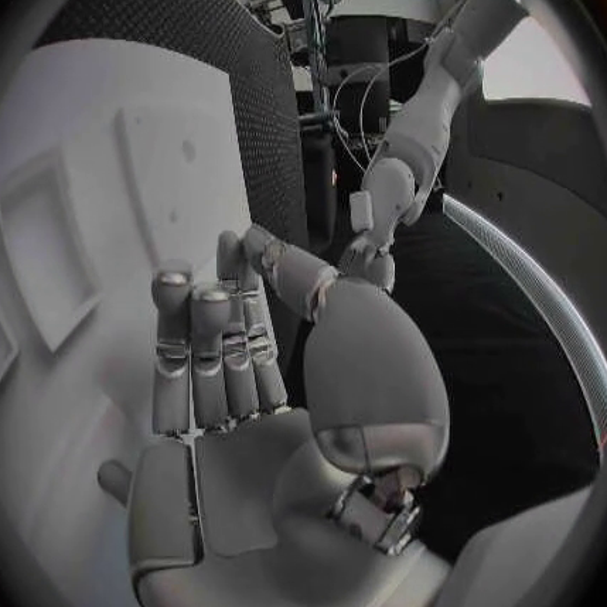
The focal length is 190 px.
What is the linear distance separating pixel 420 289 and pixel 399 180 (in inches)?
40.51

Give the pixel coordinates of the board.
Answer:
(41, 132)

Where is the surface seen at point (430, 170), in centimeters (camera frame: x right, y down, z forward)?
(18.5, -15.1, 21.4)

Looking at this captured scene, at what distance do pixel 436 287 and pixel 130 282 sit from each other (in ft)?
4.378

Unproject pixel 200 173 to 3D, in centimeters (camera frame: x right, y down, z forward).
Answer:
(-9.2, -9.5, 14.1)

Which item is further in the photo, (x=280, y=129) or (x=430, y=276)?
(x=430, y=276)

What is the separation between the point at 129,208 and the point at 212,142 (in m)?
0.110

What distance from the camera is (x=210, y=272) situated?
168 mm

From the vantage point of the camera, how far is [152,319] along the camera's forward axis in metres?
0.109

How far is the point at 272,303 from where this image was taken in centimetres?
35.0

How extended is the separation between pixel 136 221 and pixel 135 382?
0.286 feet

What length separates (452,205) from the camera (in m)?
1.868

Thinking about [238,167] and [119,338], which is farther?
[238,167]

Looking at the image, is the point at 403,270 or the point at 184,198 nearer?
the point at 184,198

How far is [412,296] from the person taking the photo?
1.019 meters

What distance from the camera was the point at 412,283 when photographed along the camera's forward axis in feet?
3.607

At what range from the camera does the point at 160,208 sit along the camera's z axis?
4.15 inches

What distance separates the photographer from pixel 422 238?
153.6cm
